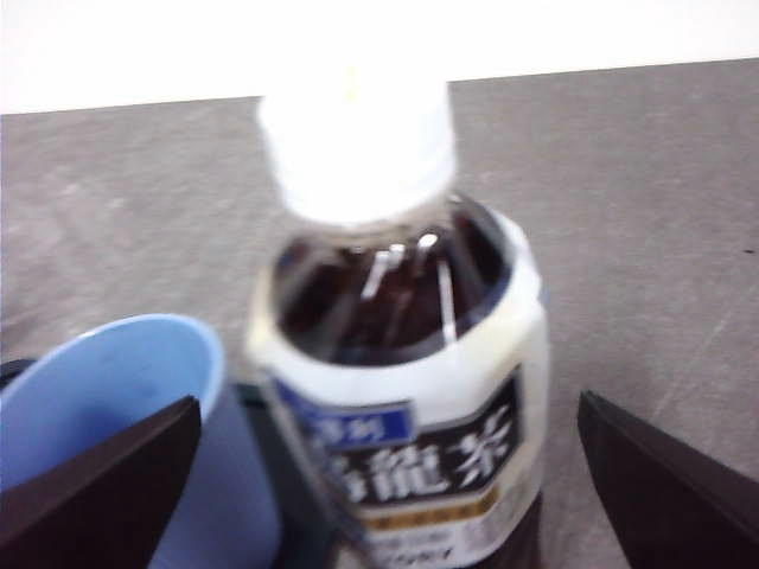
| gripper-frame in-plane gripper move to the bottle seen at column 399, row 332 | Right by 0.1 centimetres, up by 3.1 centimetres. |
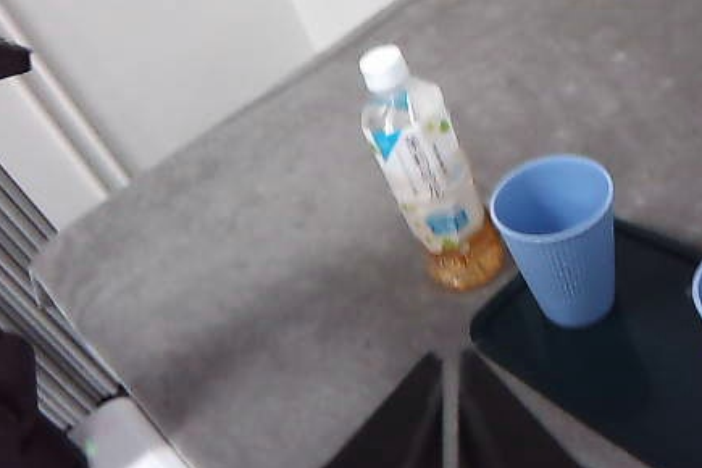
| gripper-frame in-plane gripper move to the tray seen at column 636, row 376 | Right by 12.5 centimetres, down by 21.2 centimetres. |
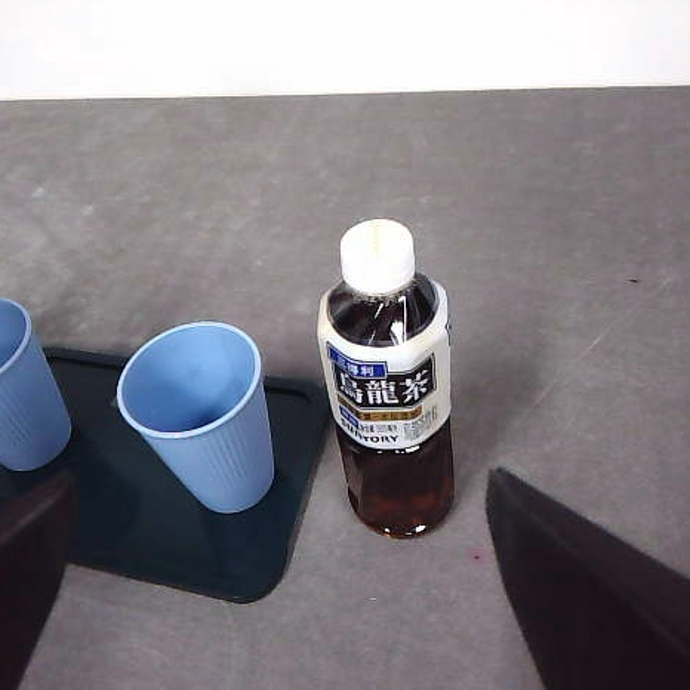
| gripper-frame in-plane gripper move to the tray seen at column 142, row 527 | Left by 8.9 centimetres, down by 20.0 centimetres. |
